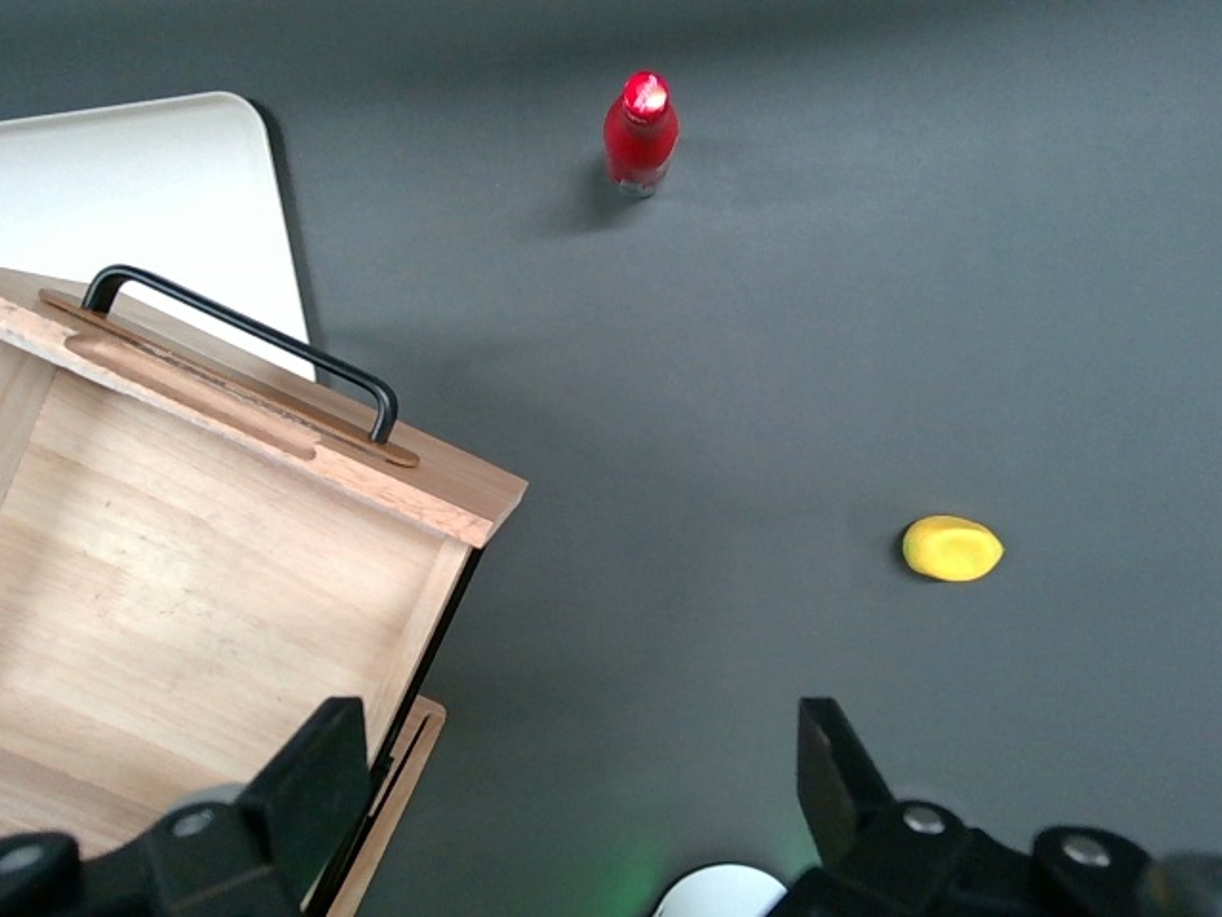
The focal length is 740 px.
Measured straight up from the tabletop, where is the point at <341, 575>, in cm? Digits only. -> 21.0
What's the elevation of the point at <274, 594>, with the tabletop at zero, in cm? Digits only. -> 21.0
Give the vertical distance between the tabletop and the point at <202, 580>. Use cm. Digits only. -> 21.0
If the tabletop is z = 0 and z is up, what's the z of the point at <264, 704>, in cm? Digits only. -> 21.3
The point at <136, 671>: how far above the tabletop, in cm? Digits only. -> 21.3
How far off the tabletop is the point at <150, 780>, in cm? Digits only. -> 21.7
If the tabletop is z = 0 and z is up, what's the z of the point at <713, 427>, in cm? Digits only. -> 0.0
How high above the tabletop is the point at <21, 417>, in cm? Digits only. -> 21.9
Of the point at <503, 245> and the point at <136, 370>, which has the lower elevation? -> point at <503, 245>
